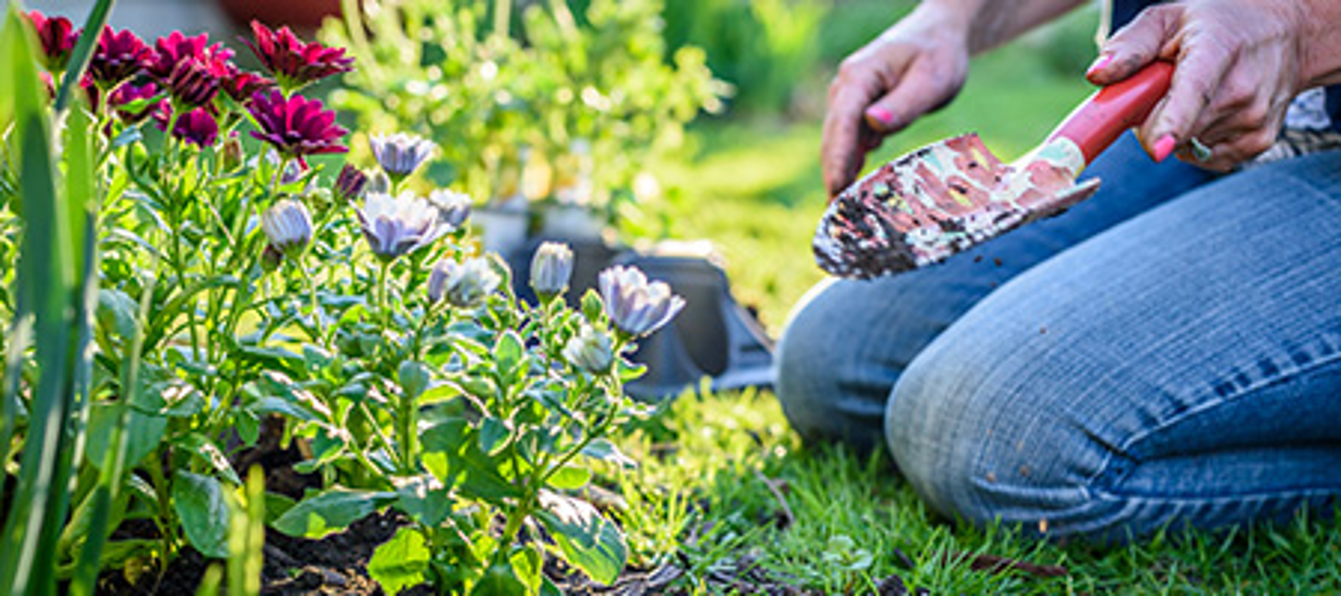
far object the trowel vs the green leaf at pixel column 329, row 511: The trowel.
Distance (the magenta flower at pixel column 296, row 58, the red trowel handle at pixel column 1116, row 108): 48 cm.
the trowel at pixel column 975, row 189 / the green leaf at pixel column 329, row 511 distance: 44 cm.
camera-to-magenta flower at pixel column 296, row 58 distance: 107 cm.
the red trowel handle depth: 119 cm.
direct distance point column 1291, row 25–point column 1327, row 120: 22 cm.
